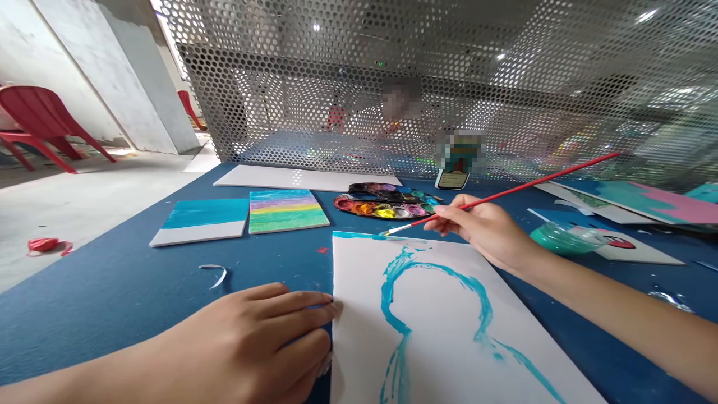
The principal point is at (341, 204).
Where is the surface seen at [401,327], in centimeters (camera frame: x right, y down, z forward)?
(5.2, 14.2, 15.8)

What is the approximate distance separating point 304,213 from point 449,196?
1.247 ft

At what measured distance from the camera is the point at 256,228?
25.2 centimetres

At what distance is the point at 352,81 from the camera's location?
5.715m

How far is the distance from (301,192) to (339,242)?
6.62 inches

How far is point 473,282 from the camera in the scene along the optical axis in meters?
0.210

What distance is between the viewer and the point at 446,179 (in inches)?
17.81

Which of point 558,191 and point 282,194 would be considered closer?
point 282,194

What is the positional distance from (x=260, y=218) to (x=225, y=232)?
50mm

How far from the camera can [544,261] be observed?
0.532 feet

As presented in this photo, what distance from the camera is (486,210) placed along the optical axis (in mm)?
201

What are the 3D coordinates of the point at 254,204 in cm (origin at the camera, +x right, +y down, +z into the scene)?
(-14.6, 0.1, 30.1)

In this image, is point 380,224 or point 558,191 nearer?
point 380,224

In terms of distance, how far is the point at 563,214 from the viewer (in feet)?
1.319

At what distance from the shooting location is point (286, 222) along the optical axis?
0.883ft

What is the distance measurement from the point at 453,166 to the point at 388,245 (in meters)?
0.368

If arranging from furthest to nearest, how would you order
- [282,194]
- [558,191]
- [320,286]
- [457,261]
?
[558,191] → [282,194] → [457,261] → [320,286]

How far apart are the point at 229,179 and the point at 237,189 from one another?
0.059m

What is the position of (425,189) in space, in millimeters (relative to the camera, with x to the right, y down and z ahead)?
(216, -52, 470)

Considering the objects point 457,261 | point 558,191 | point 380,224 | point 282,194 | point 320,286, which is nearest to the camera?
point 320,286

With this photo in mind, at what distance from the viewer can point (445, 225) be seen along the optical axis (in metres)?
0.238

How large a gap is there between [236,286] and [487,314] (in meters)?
0.250

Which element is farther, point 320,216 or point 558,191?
point 558,191
